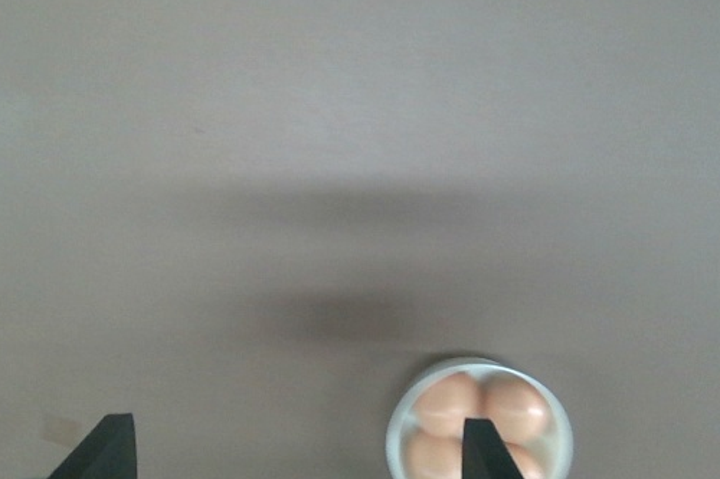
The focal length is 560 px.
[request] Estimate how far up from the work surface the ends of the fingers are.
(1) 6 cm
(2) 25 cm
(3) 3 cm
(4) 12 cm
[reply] 2
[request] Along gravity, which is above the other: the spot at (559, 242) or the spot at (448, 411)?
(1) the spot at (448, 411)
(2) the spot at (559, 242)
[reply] 1
